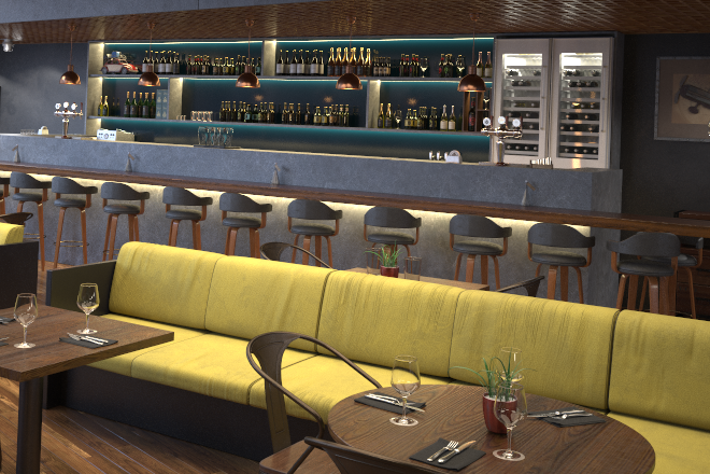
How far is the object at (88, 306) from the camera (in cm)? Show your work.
Edges: (88, 282), (88, 334)
Actual size ~ 22.8 cm
Apparent size = 334 - 282 = 52 px
Focal length ~ 950 px
Distance from the camera = focal length * actual size / apparent size = 950 * 22.8 / 52 = 416.5 cm
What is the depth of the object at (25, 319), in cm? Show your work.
Edges: (26, 292), (26, 348)
Actual size ~ 22.9 cm
Apparent size = 348 - 292 = 56 px
Distance from the camera = focal length * actual size / apparent size = 950 * 22.9 / 56 = 388.5 cm
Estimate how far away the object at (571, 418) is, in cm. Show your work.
Edges: (527, 416), (604, 420)
Actual size ~ 25.9 cm
Apparent size = sqrt((604 - 527)**2 + (420 - 416)**2) = 77 px
Distance from the camera = focal length * actual size / apparent size = 950 * 25.9 / 77 = 319.5 cm
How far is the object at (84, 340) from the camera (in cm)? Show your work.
Edges: (59, 338), (117, 342)
Actual size ~ 24.6 cm
Apparent size = sqrt((117 - 59)**2 + (342 - 338)**2) = 58 px
Distance from the camera = focal length * actual size / apparent size = 950 * 24.6 / 58 = 402.9 cm
